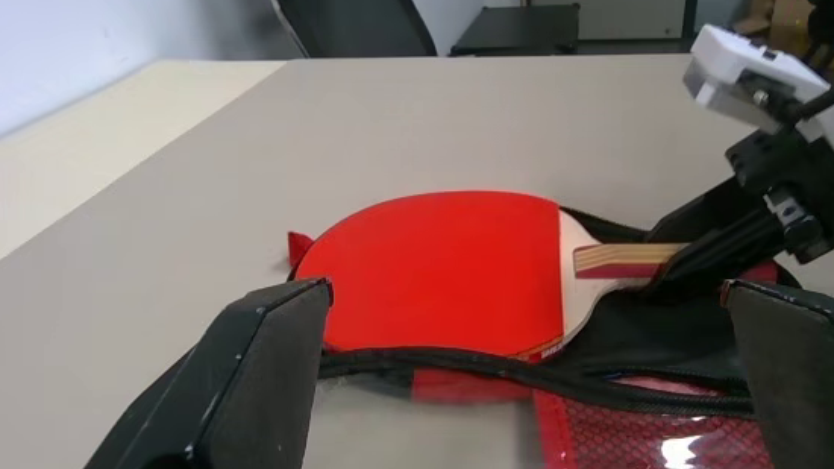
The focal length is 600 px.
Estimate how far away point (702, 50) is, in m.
0.241
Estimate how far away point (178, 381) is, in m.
0.065
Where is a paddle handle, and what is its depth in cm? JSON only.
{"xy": [604, 260], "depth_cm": 30.9}
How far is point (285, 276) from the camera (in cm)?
38.8
